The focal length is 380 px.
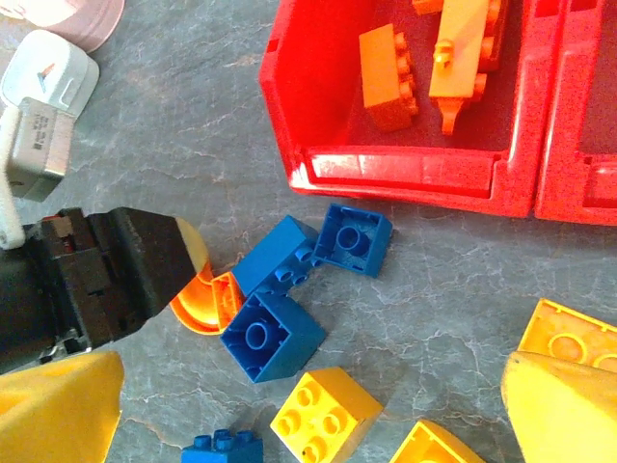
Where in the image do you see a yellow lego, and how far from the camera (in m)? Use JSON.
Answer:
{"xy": [325, 415], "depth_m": 0.160}

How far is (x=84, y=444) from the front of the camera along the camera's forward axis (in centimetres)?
7.9

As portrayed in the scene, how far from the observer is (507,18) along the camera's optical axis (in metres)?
0.205

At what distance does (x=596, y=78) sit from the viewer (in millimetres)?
179

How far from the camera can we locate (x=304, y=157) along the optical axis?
196mm

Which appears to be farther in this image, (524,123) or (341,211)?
(341,211)

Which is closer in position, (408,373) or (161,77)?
(408,373)

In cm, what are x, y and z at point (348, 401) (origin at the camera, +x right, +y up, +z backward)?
(1.6, -7.9, -17.1)

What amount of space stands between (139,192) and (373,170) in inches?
9.05

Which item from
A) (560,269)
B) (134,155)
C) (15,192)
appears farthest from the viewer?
(134,155)

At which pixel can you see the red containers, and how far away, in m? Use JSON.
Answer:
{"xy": [405, 174], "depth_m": 0.175}

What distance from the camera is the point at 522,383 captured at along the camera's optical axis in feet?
0.281

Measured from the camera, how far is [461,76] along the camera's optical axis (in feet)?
0.555

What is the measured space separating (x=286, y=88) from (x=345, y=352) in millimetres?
142

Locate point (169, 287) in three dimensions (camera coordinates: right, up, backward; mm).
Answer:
(-75, -31, -197)

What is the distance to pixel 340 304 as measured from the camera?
21.5 cm

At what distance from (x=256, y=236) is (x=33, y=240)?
0.405 ft

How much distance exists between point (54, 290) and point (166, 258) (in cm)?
5.2

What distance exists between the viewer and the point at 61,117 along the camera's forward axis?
8.01 inches
